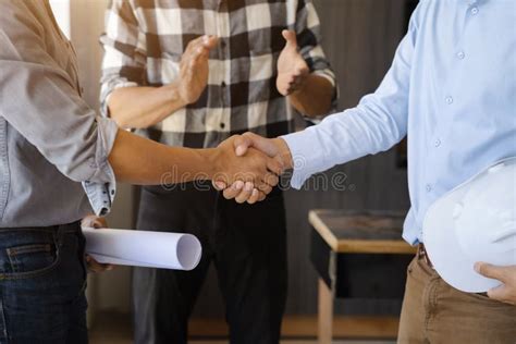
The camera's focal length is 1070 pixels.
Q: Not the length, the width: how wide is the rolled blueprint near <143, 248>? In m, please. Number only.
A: 0.08
